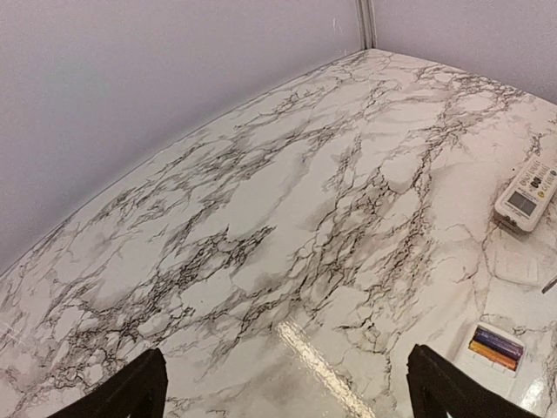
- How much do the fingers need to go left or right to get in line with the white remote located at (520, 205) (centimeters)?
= 23.9 right
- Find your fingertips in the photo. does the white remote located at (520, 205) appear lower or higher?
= higher
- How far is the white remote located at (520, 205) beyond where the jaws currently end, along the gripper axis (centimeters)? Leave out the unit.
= 15.4
